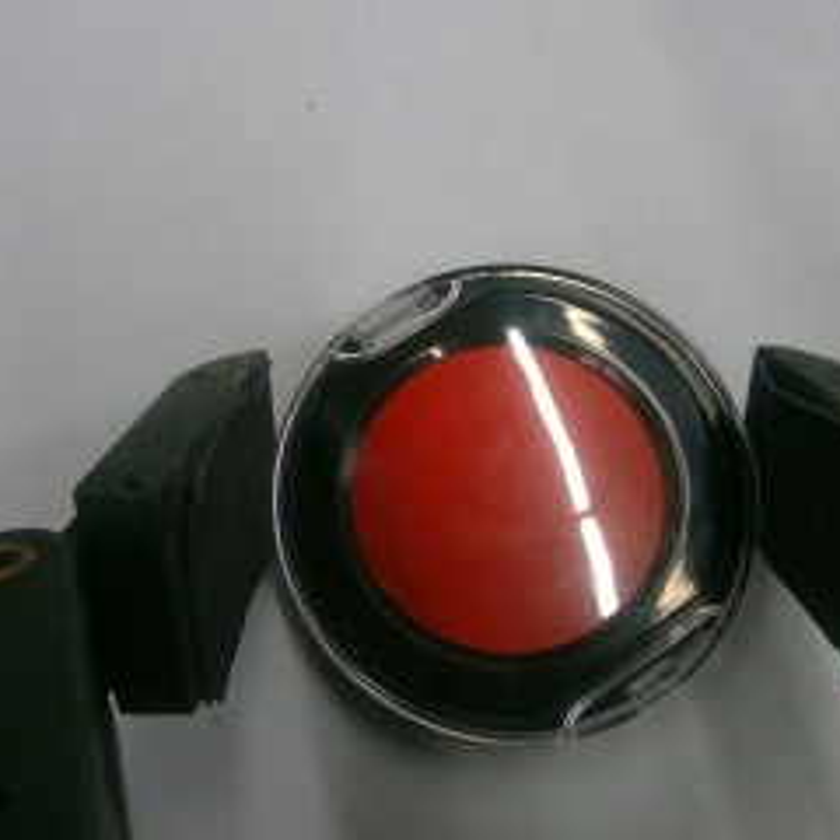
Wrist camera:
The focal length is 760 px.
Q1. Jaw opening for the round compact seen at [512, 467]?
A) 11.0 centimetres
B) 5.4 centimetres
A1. B

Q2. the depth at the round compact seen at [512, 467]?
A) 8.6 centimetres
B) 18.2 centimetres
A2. A

